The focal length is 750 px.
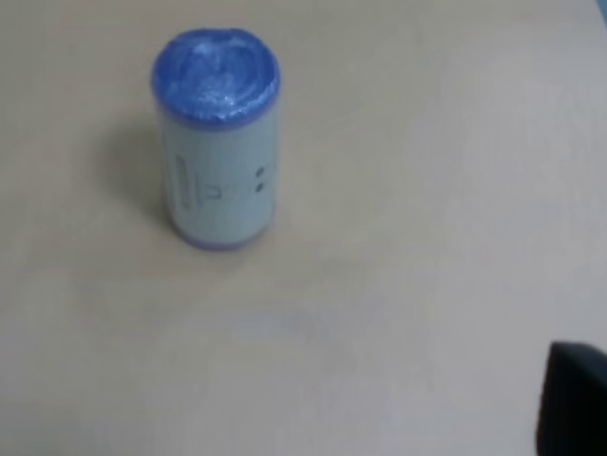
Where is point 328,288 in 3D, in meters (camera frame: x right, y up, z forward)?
(0.014, -0.034, 0.420)

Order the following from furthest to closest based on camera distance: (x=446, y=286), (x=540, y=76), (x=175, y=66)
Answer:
(x=540, y=76)
(x=446, y=286)
(x=175, y=66)

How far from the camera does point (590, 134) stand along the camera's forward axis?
49.9 centimetres

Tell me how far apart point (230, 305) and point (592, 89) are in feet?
0.97

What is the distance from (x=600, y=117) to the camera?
50.8 cm

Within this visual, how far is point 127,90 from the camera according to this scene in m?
0.49

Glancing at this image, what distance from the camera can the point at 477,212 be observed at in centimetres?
45.7

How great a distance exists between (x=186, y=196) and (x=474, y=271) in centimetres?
16.9

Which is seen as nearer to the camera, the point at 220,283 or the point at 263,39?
the point at 220,283

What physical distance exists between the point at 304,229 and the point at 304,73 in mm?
128

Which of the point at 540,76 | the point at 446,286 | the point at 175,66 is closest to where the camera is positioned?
the point at 175,66

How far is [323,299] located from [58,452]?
0.508ft

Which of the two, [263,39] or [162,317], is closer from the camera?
[162,317]

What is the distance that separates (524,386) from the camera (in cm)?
39.5

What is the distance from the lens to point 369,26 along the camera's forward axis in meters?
0.54

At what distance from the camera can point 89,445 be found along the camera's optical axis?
362mm

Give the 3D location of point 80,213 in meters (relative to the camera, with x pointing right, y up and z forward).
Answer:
(-0.129, 0.008, 0.437)

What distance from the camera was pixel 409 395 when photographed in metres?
0.39

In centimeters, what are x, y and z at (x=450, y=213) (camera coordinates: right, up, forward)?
(8.9, 0.9, 45.5)

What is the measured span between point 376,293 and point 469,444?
9.4 centimetres

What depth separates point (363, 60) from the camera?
523mm

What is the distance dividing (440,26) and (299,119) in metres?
0.14

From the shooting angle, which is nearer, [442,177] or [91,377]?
[91,377]
